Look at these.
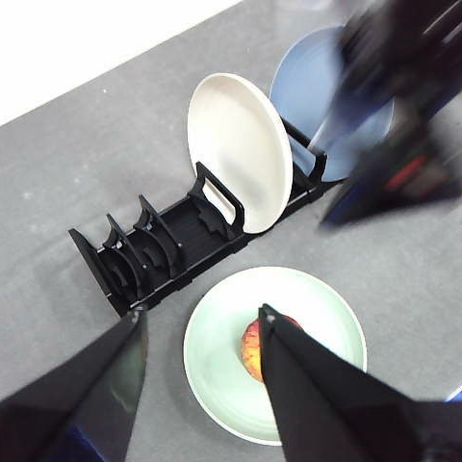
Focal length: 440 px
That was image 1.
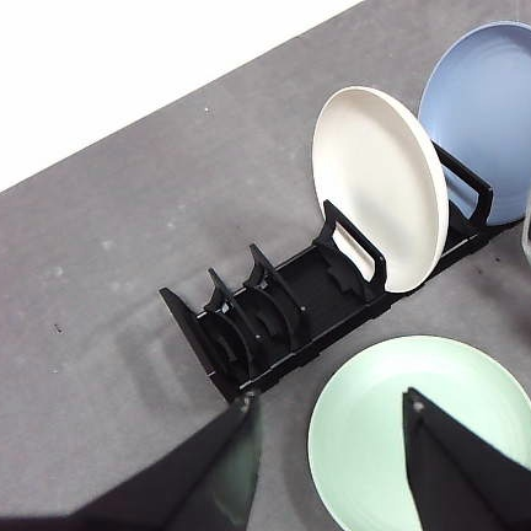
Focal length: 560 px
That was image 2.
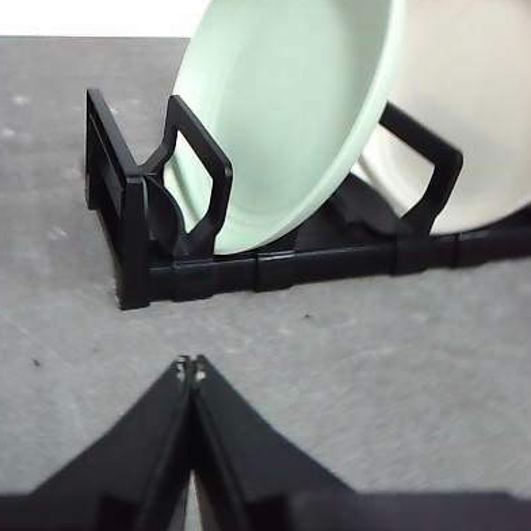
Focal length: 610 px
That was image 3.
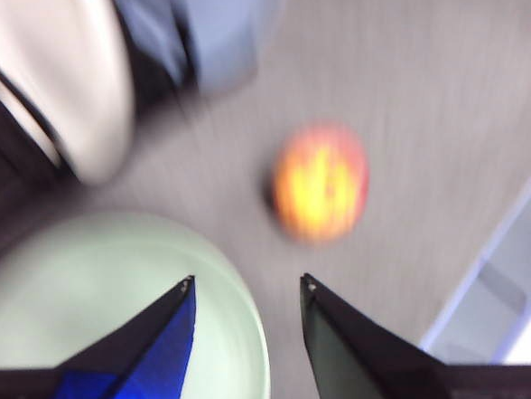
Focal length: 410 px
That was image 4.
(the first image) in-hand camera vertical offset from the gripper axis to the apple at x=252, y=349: down by 0.204 metres
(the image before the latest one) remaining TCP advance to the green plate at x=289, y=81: 0.251 metres
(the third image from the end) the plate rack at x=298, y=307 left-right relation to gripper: left
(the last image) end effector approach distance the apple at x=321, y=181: 0.192 metres
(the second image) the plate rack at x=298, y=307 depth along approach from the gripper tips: 0.376 metres
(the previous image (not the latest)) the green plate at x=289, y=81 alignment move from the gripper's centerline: right by 0.057 metres, up by 0.040 metres
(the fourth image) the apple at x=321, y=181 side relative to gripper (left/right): right
